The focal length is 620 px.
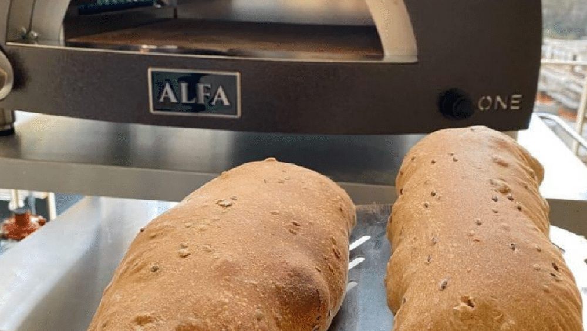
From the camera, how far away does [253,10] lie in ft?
3.93

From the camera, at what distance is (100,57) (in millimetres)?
913

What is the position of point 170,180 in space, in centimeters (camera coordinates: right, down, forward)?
(-19, 2, 95)

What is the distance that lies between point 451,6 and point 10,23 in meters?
0.67

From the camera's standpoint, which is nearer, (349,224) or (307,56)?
(349,224)

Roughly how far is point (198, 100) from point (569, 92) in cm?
156

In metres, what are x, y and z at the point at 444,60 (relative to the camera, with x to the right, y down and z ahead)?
(0.21, -0.15, 0.86)

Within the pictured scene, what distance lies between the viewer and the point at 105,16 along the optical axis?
1098mm

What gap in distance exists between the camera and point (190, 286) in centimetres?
43

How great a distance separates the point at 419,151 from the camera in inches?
27.3

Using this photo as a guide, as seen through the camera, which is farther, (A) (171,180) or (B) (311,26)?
(B) (311,26)

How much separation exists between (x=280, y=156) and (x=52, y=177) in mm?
368

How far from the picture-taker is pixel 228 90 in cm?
90

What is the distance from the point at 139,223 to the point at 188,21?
0.55 m

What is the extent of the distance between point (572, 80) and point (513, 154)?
1513 mm

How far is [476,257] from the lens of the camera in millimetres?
446

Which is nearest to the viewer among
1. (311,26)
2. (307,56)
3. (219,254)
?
(219,254)

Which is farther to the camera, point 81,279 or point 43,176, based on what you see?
point 43,176

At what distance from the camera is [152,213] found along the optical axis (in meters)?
0.87

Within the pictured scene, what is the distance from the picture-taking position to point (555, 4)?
175cm

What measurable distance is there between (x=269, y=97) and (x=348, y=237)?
0.99ft

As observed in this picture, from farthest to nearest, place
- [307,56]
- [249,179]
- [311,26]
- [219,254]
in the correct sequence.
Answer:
[311,26], [307,56], [249,179], [219,254]

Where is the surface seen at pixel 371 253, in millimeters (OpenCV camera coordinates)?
(86, 98, 683)
